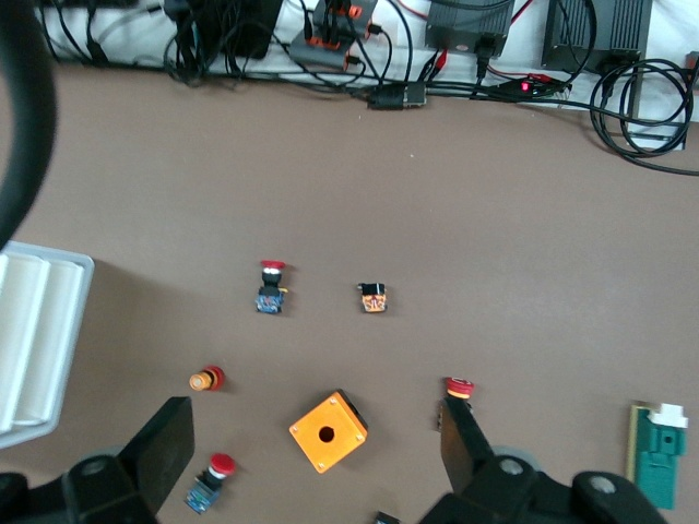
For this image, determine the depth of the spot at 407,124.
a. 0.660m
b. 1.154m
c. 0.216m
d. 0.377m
a
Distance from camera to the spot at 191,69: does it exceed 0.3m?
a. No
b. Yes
b
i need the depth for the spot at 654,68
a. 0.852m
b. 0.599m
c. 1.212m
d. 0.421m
b
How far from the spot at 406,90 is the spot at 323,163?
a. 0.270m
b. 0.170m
b
